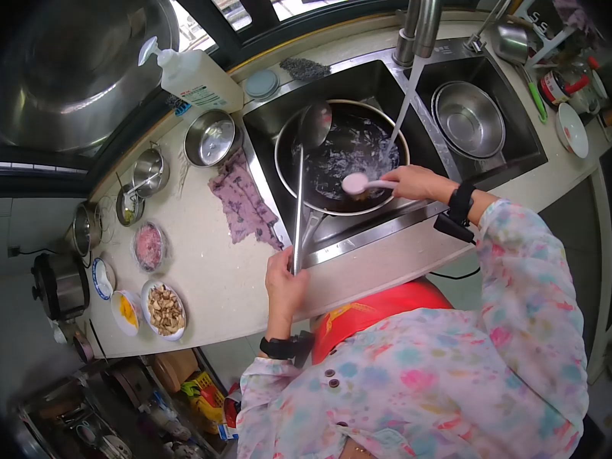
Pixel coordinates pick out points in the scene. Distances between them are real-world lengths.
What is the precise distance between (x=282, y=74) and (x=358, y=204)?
0.373 m

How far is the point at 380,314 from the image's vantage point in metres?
0.336

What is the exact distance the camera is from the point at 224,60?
419 millimetres

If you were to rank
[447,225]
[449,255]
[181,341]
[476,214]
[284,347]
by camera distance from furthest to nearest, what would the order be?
1. [181,341]
2. [449,255]
3. [284,347]
4. [447,225]
5. [476,214]

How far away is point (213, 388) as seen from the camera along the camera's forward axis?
1.311m

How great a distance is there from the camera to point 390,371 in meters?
0.183

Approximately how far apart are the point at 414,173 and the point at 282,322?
0.328 meters

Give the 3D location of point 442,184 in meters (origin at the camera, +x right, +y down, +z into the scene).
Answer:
(0.202, -0.069, 0.303)

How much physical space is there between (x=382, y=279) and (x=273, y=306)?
22.0 centimetres

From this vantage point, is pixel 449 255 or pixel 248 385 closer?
pixel 248 385

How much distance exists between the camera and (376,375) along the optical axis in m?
0.190

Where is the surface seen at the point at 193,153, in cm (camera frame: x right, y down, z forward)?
(-26.0, -17.6, 47.9)

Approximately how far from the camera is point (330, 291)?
45.9cm

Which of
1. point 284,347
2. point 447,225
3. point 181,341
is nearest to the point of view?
point 447,225

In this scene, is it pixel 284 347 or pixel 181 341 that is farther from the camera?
pixel 181 341

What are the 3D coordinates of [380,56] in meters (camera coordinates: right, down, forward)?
(0.169, -0.404, 0.416)

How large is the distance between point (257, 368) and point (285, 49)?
0.652 m

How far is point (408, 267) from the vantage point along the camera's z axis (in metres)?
0.432

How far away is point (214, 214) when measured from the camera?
51.0 cm

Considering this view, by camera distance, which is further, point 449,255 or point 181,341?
point 181,341

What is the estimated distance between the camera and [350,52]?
431 millimetres

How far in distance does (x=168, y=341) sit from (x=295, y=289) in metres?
0.472

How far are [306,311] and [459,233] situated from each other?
1.089ft
